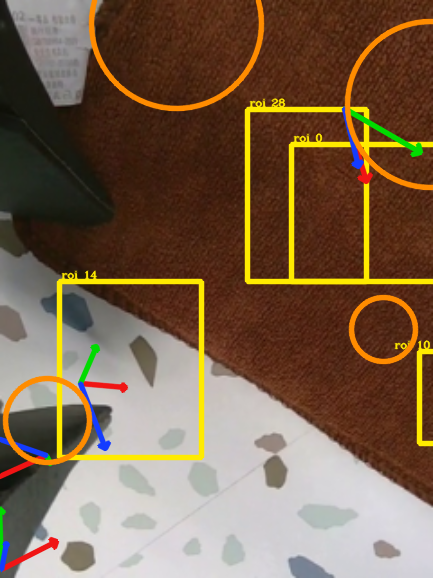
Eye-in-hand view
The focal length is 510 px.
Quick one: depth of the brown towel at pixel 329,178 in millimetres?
141mm.

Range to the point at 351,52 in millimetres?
132mm.

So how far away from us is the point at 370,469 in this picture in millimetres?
170mm.

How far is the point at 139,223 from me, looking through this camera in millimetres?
152mm.

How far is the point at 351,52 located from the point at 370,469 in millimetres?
127mm.

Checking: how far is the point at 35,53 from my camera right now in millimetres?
142mm.

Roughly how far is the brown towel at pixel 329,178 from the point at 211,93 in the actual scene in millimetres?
39mm.

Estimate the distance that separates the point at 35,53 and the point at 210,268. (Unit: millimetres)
77mm.

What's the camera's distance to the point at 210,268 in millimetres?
153mm.

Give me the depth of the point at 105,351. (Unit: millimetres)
171mm.

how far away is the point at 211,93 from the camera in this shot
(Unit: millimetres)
139mm.

